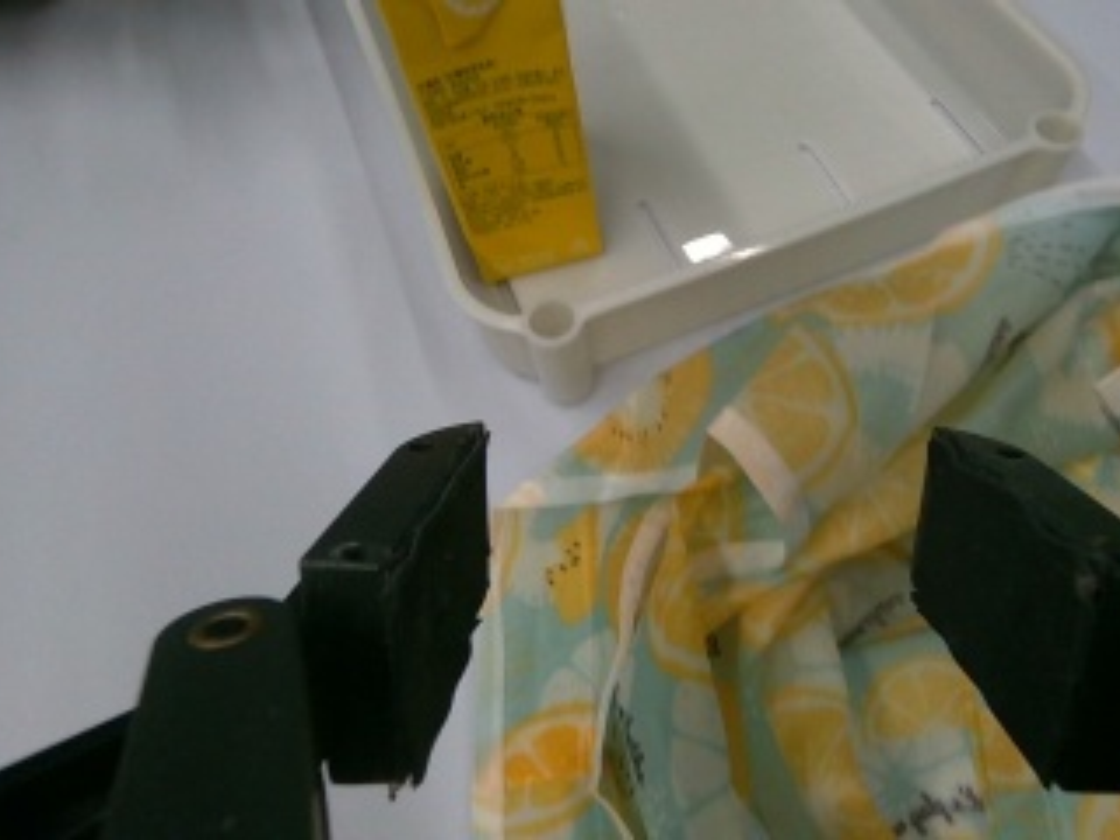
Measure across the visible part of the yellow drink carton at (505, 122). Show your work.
True span ≈ 4.0 cm
Endpoints: (432, 143), (576, 102)
Span in the image = √((576 - 432)² + (143 - 102)²) = 150 px
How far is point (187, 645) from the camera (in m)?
0.063
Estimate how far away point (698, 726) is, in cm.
13.7
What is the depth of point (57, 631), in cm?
21.1
